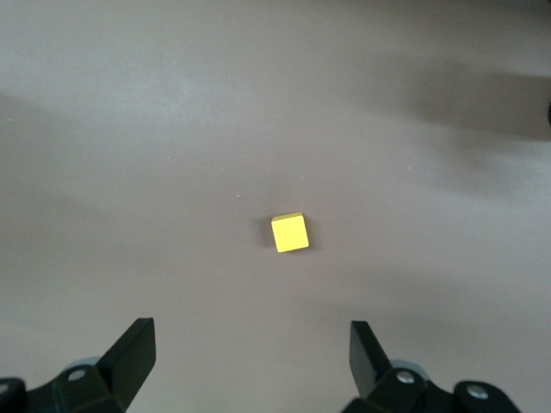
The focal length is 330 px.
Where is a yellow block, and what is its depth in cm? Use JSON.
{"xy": [289, 228], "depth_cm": 51.1}
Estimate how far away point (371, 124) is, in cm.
53.3
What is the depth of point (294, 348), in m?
0.58
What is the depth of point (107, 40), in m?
0.54
